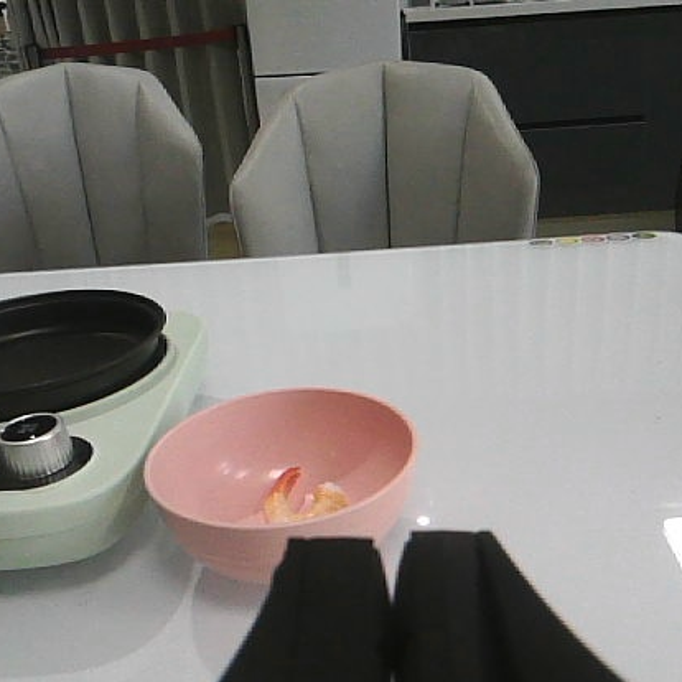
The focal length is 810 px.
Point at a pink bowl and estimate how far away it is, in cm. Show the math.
Position in the image: (210, 473)
Endpoints: (165, 519), (412, 432)
Size in the image = sqrt((412 - 165)^2 + (519 - 432)^2) = 262 px
Physical size ≈ 12.7 cm
Depth = focal length * physical size / size in the image = 810 * 12.7 / 262 = 39.3 cm
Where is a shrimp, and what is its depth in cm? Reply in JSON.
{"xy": [328, 498], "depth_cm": 42.9}
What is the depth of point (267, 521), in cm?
42.1
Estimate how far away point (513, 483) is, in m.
0.463
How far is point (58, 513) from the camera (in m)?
0.367
